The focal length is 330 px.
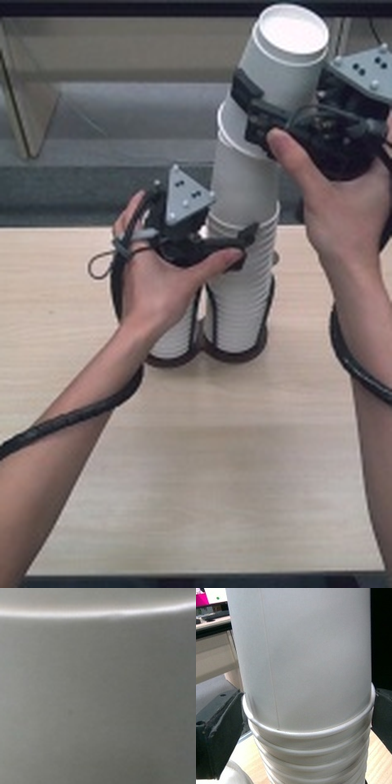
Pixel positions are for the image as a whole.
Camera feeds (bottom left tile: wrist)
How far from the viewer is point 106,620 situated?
4.6cm

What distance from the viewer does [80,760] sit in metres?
0.052

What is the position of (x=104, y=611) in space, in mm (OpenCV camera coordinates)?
(1, -10, 47)

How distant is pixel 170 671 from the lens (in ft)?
0.180

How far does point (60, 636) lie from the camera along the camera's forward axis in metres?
0.045

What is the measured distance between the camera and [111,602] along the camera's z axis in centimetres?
4.7

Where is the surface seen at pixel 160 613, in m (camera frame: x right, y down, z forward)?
(0.008, -0.010, 0.050)

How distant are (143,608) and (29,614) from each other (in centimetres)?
1.6

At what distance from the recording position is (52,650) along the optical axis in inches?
1.79

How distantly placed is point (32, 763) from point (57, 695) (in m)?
0.011

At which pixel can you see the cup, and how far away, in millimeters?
(54, 726), 49 millimeters

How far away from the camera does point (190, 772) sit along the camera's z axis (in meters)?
0.067

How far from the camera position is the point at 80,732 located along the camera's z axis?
5.1cm
